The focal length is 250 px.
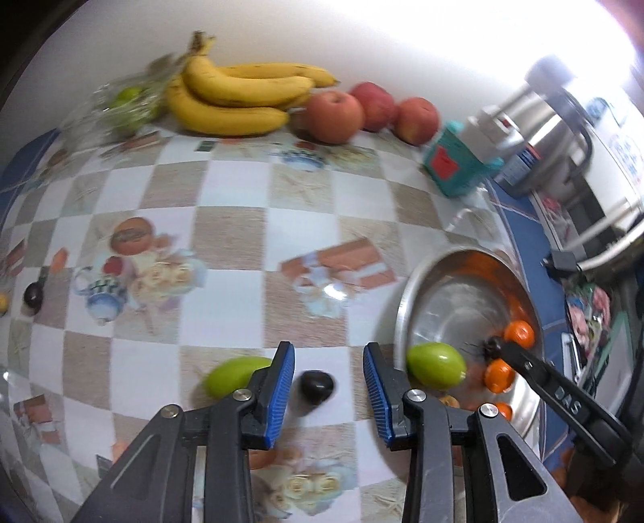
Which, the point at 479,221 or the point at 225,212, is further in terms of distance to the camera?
the point at 479,221

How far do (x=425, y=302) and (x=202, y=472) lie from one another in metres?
0.24

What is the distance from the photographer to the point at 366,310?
0.21 meters

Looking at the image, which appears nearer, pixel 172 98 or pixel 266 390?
pixel 266 390

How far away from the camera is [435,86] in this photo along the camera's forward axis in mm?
288

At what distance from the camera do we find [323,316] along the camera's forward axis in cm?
19.5

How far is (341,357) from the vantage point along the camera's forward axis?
187 millimetres

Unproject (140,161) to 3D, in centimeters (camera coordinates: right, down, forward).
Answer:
(-21.1, -13.9, 19.7)

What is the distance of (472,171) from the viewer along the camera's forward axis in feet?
0.80

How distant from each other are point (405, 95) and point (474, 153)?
0.629 feet

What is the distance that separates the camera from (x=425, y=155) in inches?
12.75

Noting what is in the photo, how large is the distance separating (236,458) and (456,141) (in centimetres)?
34.0

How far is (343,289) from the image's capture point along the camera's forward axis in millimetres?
206

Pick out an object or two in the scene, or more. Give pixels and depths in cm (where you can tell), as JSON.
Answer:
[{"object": "steel bowl", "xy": [403, 314], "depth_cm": 17.7}, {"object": "small dark fruit", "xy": [32, 296]}, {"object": "dark plum", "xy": [317, 386], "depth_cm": 15.4}, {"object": "green apple", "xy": [234, 374], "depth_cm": 13.6}]

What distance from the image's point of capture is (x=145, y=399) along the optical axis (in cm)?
13.5

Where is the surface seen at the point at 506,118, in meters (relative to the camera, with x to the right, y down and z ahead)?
(0.200, -0.183, 0.171)

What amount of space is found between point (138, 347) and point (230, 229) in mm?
126

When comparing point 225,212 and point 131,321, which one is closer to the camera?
point 131,321
